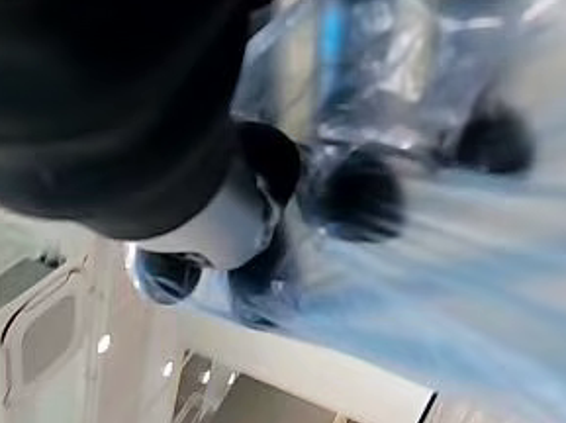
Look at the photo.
Question: the depth at the point at (449, 124) (centimetres)? Digits only.
Answer: 11.9

Question: how far away is the point at (359, 26) from the camera in this shot
Answer in centimetres. Digits only.
Answer: 11.6

Question: Estimate depth: the point at (565, 277). Answer in centimetres. Digits only.
Answer: 12.4

Question: I'm wondering how far the point at (508, 57) is from the point at (431, 85). Answer in centimetres. Digits only.
Answer: 1.6

Question: Say the depth of the point at (431, 85). Answer in centimetres. Digits only.
Answer: 11.9

Question: Depth to the point at (508, 57), please. Answer in centimetres. Digits only.
Answer: 12.3

Question: What's the distance from my viewpoint to the point at (537, 141) (centimetres)? Digits only.
Answer: 12.7

Question: What's the z-distance of the point at (547, 20) from the camera (centimetres)? Digits only.
Answer: 12.7

